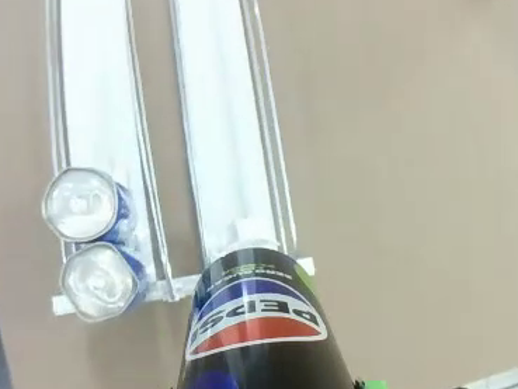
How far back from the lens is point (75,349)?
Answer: 17.3 in
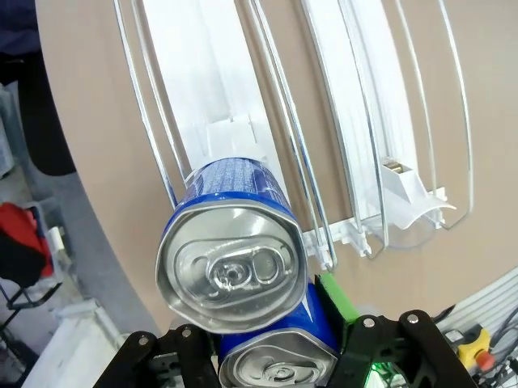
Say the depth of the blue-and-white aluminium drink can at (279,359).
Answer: 4.0 in
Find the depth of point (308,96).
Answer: 8.3 in
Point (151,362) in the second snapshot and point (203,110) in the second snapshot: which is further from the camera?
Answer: point (203,110) in the second snapshot
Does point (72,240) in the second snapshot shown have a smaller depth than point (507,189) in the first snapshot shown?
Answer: no
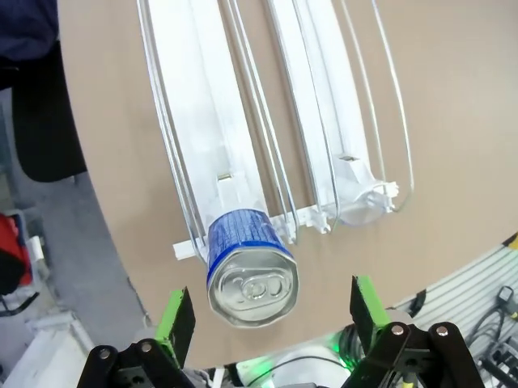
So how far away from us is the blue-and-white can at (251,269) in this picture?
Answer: 6.0 in
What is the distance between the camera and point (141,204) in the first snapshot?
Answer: 18.2 in
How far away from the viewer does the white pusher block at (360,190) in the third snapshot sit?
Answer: 9.4 in
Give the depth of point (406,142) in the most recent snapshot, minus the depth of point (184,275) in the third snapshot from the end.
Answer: -6.3 in
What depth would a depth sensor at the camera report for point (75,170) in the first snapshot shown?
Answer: 12.9 in
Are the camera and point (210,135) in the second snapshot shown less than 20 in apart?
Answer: yes
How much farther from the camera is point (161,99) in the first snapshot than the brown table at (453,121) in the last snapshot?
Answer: 6.8 in
